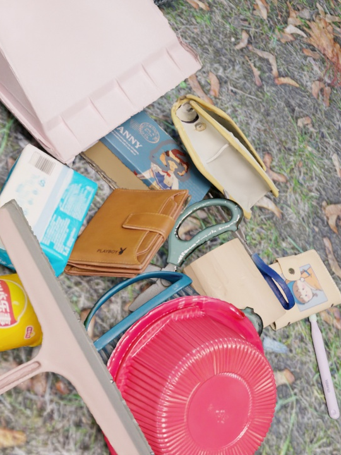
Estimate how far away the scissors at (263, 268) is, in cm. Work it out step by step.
Opposite edges: (235, 224), (292, 307)
True size parallel to the image plane ≈ 12.4 cm
Apparent size = √((292 − 235)² + (307 − 224)²) = 101 px
Focal length ≈ 580 px
Distance = focal length × true size / apparent size = 580 × 12.4 / 101 = 71.2 cm
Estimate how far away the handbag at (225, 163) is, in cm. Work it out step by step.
Opposite edges: (179, 98), (259, 201)
True size parallel to the image plane ≈ 17.0 cm
Apparent size = √((259 − 179)² + (201 − 98)²) = 130 px
Distance = focal length × true size / apparent size = 580 × 17.0 / 130 = 75.8 cm
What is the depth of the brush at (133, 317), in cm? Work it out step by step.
Opposite edges: (95, 348), (180, 272)
True size parallel to the image plane ≈ 11.6 cm
Apparent size = √((180 − 95)² + (348 − 272)²) = 114 px
Distance = focal length × true size / apparent size = 580 × 11.6 / 114 = 59.0 cm
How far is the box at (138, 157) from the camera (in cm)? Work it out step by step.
Opposite edges: (118, 126), (191, 204)
True size parallel to the image plane ≈ 13.1 cm
Apparent size = √((191 − 118)² + (204 − 126)²) = 107 px
Distance = focal length × true size / apparent size = 580 × 13.1 / 107 = 71.0 cm
